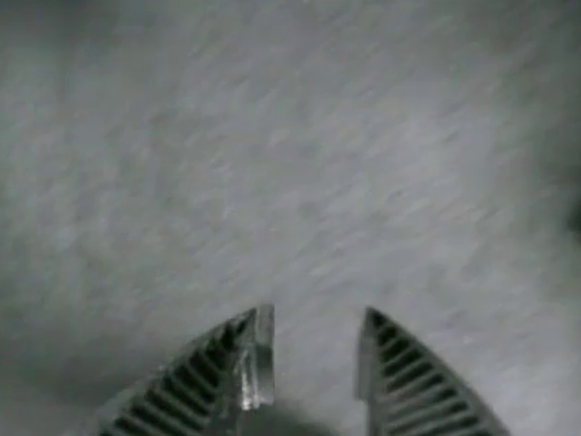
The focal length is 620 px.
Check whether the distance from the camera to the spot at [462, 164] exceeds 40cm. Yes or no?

no

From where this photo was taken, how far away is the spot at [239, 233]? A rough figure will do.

22cm

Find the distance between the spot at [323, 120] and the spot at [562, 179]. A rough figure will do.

8cm

